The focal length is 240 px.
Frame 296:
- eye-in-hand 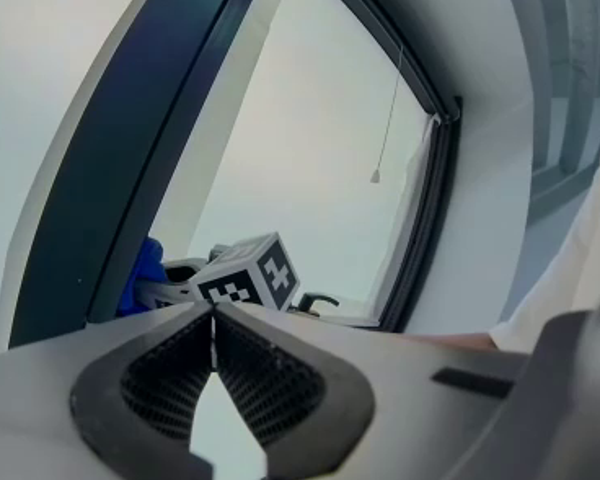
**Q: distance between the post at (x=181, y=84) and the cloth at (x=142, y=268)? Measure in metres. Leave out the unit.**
0.227

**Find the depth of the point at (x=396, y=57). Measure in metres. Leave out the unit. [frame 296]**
0.578

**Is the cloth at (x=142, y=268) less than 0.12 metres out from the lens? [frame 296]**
no

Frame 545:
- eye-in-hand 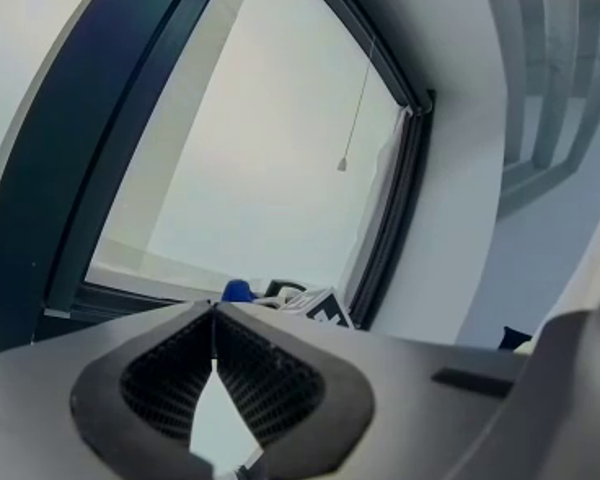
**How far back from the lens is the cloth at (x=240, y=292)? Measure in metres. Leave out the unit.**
0.422

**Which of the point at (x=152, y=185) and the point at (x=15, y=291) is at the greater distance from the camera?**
point at (x=152, y=185)

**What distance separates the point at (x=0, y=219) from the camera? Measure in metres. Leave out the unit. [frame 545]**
0.113

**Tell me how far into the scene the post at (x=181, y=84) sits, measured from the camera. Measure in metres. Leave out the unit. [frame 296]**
0.201

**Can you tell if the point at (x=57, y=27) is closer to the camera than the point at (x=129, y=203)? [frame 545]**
yes

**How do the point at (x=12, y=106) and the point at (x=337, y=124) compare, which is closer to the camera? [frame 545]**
point at (x=12, y=106)

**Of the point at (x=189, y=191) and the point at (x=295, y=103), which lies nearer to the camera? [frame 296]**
point at (x=189, y=191)

